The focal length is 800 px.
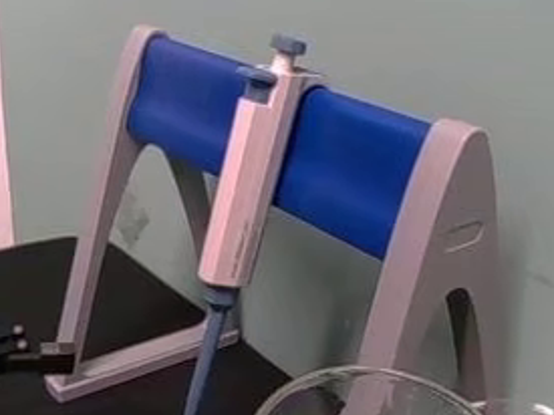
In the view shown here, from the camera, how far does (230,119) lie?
1.549 feet

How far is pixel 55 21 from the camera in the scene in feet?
2.925

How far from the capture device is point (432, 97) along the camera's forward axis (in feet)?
1.560

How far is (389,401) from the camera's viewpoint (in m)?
0.161

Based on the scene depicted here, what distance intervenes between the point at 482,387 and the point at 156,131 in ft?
0.867

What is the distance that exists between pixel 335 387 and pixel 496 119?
312 millimetres

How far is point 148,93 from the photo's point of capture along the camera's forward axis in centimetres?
54.0

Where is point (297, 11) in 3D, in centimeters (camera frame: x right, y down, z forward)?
(1.5, -13.8, 56.0)

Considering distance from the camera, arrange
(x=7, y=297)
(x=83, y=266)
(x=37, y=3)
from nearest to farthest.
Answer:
1. (x=83, y=266)
2. (x=7, y=297)
3. (x=37, y=3)

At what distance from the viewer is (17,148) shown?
1073 millimetres

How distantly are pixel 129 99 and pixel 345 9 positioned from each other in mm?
158

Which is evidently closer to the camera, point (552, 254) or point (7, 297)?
point (552, 254)

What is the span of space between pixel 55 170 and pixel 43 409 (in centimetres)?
44.5

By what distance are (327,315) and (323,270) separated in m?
0.034

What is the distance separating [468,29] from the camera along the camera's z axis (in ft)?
1.456

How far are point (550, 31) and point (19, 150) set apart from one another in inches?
32.29

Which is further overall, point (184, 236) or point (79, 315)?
point (184, 236)

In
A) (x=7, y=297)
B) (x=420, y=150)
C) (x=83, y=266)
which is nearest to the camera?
(x=420, y=150)

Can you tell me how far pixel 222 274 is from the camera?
16.91 inches

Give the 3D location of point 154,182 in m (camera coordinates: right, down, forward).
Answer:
(-0.120, -0.024, 0.791)

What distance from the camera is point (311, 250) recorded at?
1.966 ft

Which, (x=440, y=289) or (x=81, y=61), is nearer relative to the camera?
(x=440, y=289)

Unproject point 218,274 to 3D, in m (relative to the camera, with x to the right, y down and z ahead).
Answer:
(-0.031, 0.036, 0.429)
